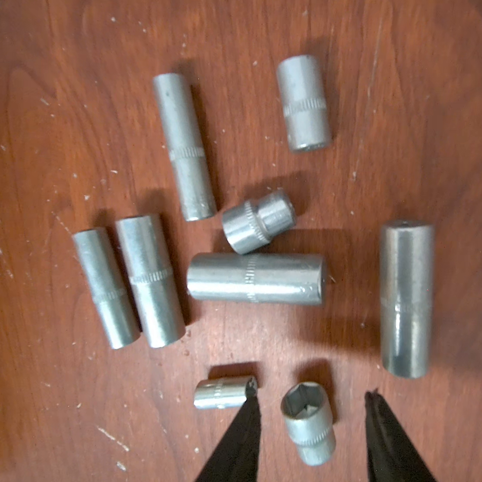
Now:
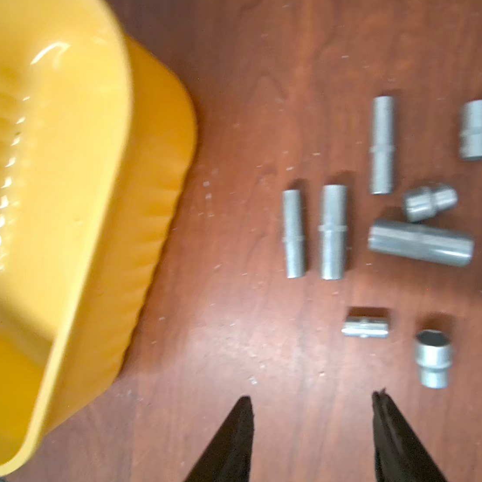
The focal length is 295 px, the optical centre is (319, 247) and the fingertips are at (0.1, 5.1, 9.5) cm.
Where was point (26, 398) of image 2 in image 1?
out of view
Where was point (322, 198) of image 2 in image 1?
[122, 240]
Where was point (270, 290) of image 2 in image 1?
[109, 358]
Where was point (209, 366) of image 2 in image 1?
[68, 456]
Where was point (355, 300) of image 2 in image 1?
[213, 357]
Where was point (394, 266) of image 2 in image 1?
[246, 309]
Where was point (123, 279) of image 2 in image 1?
out of view
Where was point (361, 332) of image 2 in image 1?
[217, 403]
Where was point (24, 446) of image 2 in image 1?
out of view
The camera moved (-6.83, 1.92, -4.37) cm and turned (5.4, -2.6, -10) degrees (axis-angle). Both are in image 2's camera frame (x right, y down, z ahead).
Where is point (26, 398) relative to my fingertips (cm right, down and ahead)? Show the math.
Match in image 1: out of view, so can't triangulate
Depth ~ 19.7 cm
Right of the camera ~ -19.7 cm
Down from the camera ~ 9.5 cm
From the fingertips = (right, down, depth) - fingertips = (-19.7, 9.5, 19.7) - (0.1, 5.1, 9.5) = (-19.8, 4.4, 10.2) cm
If I closed now, would that point be between the fingertips? no
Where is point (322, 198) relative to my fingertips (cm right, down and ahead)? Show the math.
Match in image 1: (122, 240)
Lens distortion: small
With the camera's turn undone = (122, 240) rotated by (-5.4, 2.6, 10) degrees = (143, 236)
Parallax in x = 143 - 322 = -179 px
Pixels from centre = 143 - 319 = -176 px
Depth = (focal length * move right - pixels from centre * move ahead) / parallax = (295 * (-6.83) - (-176) * (-4.37)) / (-179) = (-2014.85 - 769.12) / (-179) = -2783.97 / (-179) = 15.6 cm
Right of the camera ~ 0.2 cm
Down from the camera ~ -2.4 cm
From the fingertips = (right, down, depth) - fingertips = (0.2, -2.4, 15.6) - (0.1, 5.1, 9.5) = (0.1, -7.5, 6.1) cm
If I closed now, would that point be between the fingertips? no
